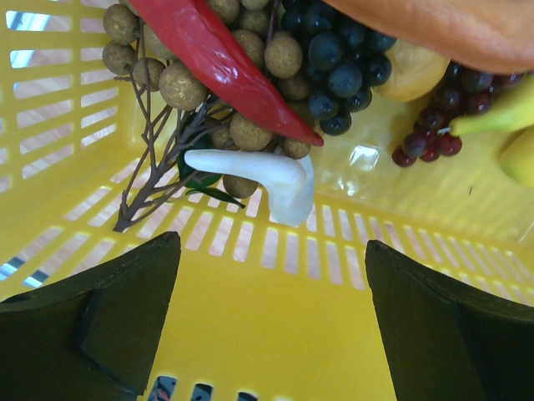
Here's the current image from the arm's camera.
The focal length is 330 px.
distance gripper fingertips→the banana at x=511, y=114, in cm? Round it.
19 centimeters.

